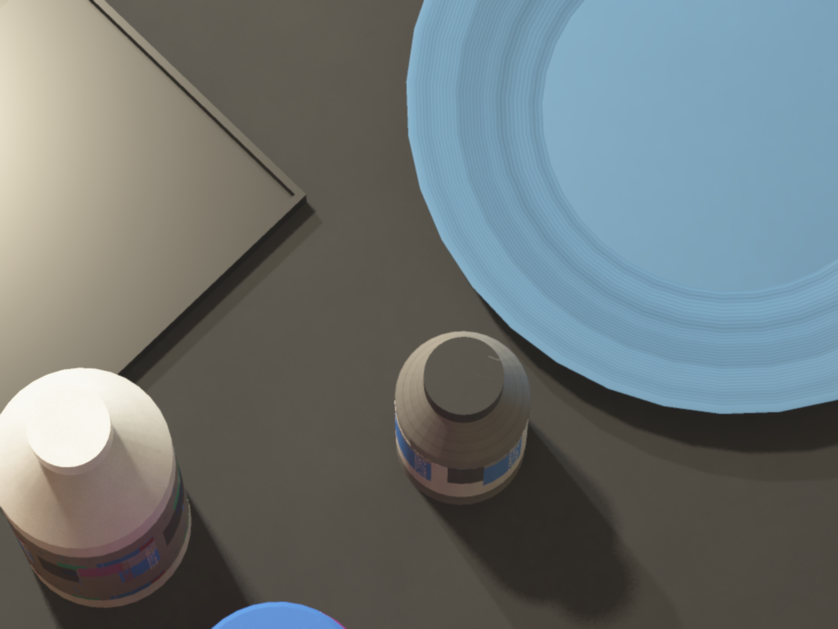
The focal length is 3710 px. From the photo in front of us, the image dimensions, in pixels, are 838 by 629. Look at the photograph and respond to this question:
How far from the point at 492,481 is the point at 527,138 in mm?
150

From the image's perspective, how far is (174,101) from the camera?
59.74 inches

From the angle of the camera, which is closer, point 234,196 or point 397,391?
point 397,391

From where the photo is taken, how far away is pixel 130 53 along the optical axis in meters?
1.52

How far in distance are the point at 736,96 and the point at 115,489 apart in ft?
1.09

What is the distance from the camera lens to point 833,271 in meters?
1.50

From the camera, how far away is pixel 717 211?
4.934 feet

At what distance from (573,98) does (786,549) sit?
20.4 centimetres

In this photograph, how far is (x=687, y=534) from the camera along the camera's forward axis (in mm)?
1473

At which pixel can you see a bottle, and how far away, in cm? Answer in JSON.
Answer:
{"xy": [461, 417], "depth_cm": 138.0}

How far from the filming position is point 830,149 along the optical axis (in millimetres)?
1511

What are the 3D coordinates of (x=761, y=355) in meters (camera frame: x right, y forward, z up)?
(0.136, 1.478, -0.016)

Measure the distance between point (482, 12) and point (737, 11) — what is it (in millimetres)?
106

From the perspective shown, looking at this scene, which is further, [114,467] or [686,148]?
[686,148]

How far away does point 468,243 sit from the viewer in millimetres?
1483

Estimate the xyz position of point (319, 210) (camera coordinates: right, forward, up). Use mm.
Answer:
(-40, 1508, 42)

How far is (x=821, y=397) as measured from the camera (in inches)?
57.65
